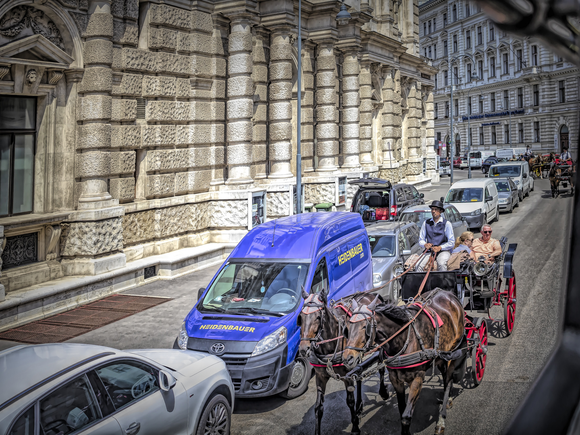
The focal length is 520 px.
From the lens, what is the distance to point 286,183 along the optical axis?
2075 cm

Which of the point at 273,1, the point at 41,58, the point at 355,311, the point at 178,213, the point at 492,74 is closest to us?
the point at 492,74

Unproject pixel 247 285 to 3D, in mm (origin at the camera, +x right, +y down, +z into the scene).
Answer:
(-733, 1177, 9047)

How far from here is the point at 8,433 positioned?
3.99 meters

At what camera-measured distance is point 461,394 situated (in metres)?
7.73

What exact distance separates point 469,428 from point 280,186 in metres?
14.7

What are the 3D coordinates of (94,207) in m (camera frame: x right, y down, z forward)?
(-5.15, -0.27, 13.78)

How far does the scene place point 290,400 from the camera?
7.96 meters

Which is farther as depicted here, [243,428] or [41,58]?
[41,58]

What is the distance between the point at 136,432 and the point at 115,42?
1256 centimetres

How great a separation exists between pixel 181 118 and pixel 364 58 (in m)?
16.5

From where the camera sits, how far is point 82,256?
533 inches

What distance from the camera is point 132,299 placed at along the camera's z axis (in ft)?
43.9

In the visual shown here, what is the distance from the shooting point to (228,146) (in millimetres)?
18970

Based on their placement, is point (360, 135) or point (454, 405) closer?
point (454, 405)

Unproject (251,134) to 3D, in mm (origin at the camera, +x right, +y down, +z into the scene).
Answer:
(-1406, -2992, 18969)

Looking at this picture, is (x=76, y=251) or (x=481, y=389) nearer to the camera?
(x=481, y=389)

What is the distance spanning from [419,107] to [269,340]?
36429 mm

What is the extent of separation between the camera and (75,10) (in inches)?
536

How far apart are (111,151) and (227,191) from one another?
4.59m

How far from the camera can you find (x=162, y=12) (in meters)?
16.2

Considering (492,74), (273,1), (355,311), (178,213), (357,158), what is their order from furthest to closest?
(357,158), (273,1), (178,213), (355,311), (492,74)

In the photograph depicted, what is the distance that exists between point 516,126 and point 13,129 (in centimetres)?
3439
